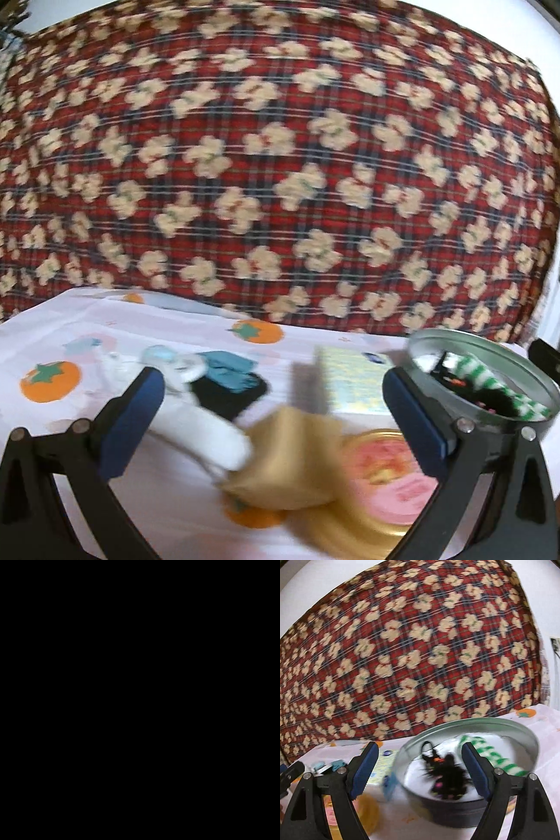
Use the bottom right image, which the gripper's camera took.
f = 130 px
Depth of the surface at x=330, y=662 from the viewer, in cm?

~41.8 cm

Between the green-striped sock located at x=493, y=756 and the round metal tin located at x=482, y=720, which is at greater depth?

the round metal tin

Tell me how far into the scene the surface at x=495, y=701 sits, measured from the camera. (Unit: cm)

~43.6 cm

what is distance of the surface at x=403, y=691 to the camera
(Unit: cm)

~42.9 cm

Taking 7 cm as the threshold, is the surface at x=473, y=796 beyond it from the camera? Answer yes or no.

yes

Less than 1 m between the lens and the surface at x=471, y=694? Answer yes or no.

yes

